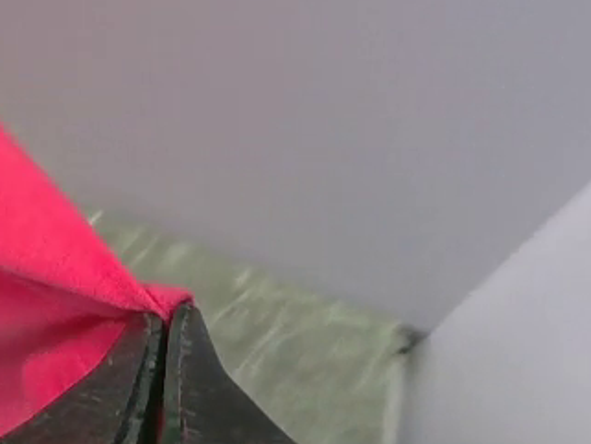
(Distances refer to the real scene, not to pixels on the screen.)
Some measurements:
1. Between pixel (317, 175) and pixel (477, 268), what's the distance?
17.3 centimeters
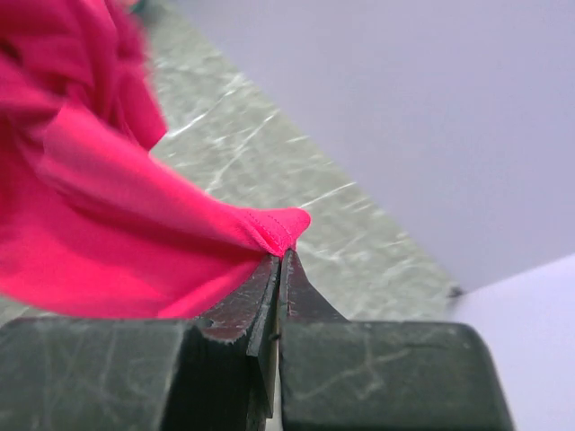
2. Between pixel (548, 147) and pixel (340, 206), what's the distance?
36.8 centimeters
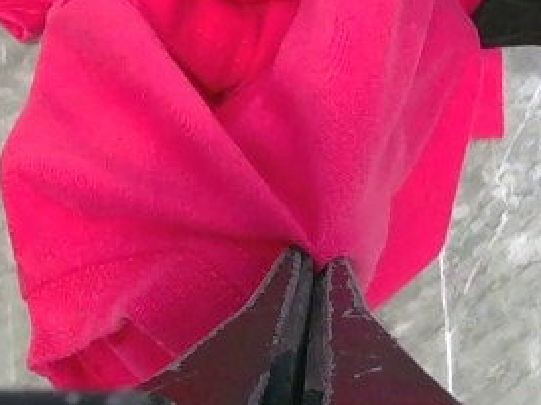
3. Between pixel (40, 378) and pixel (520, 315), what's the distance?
22.6 centimeters
